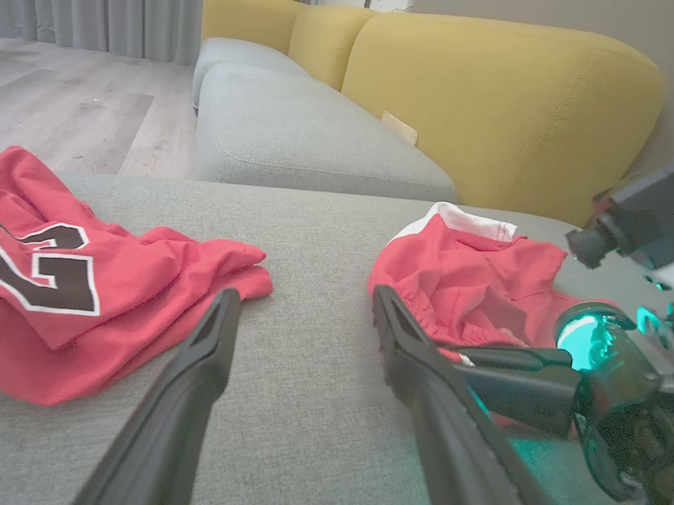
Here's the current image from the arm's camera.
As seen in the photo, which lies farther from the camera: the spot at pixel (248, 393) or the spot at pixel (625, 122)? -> Between the spot at pixel (248, 393) and the spot at pixel (625, 122), the greater distance from the camera belongs to the spot at pixel (625, 122).
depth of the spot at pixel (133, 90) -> In camera coordinates, the spot at pixel (133, 90) has a depth of 2.011 m.
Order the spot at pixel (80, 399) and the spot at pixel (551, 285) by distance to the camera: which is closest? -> Of the spot at pixel (80, 399) and the spot at pixel (551, 285), the one in front from the camera's view is the spot at pixel (80, 399).
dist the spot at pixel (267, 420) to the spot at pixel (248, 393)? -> The spot at pixel (248, 393) lies at a distance from the spot at pixel (267, 420) of about 0.019 m.
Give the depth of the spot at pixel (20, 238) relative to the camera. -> The spot at pixel (20, 238) is at a depth of 0.190 m.
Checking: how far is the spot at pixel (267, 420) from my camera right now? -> From where the picture was taken, the spot at pixel (267, 420) is about 0.179 m away.
